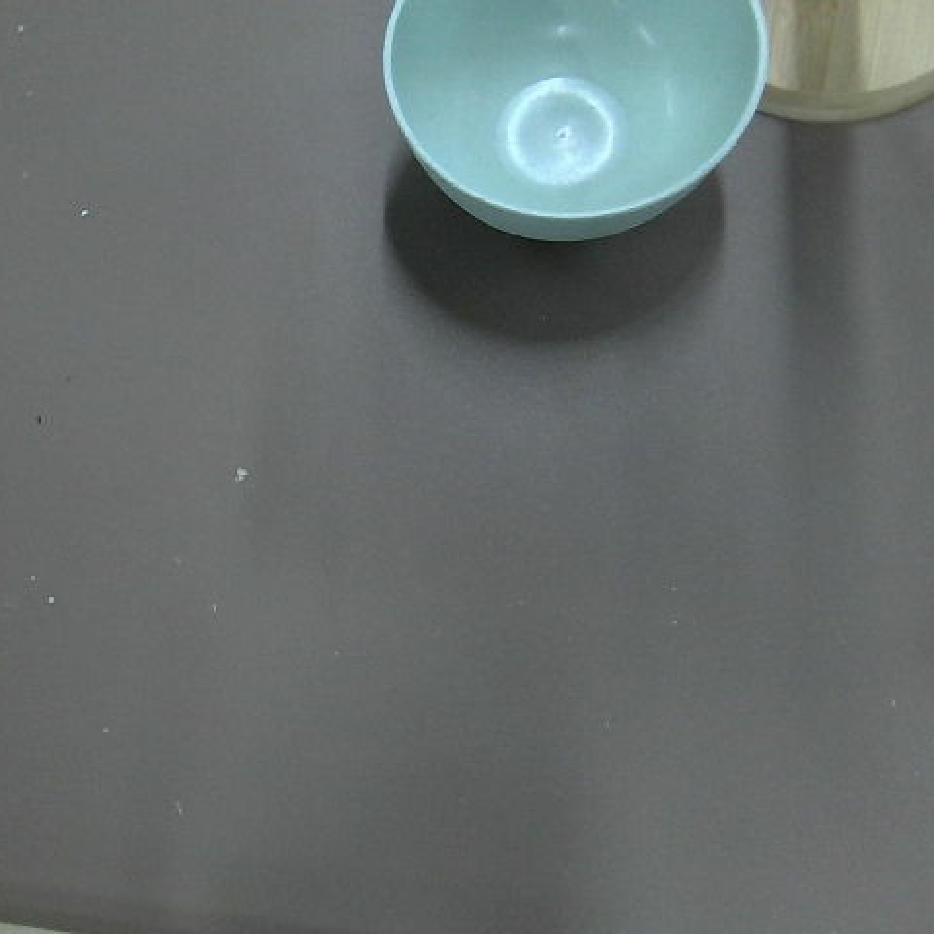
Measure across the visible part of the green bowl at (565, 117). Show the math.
Actual span ≈ 12.1 cm
Opposite edges: (397, 120), (748, 120)
Apparent span = 748 - 397 = 351 px
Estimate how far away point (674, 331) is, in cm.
35.1
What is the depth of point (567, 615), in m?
0.332
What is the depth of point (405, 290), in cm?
36.6
